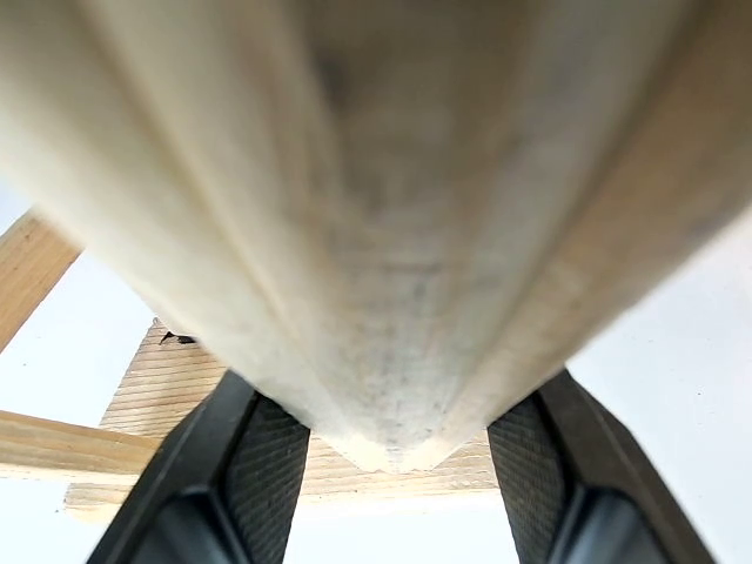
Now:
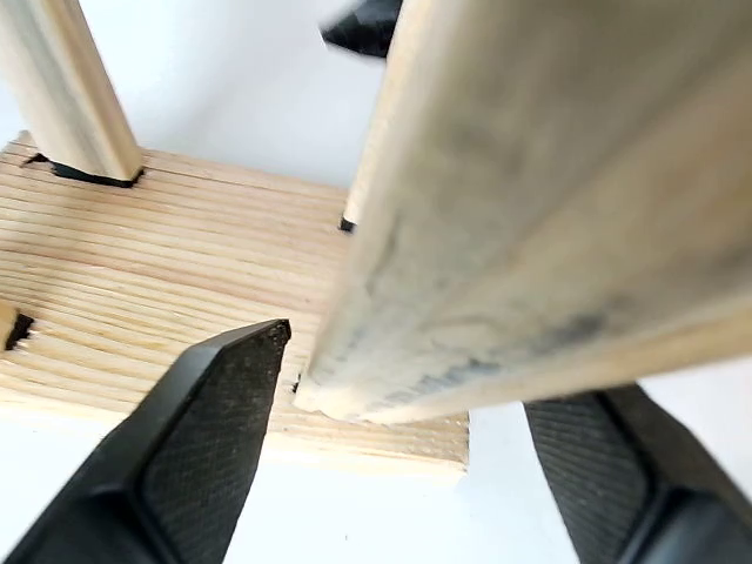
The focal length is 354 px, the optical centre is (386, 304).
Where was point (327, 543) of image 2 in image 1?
out of view
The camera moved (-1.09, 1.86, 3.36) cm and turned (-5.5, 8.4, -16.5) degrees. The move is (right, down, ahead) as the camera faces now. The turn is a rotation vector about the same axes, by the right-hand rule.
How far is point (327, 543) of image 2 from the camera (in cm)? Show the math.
Same point in image 1: out of view, so can't triangulate
Estimated depth ≈ 12.8 cm
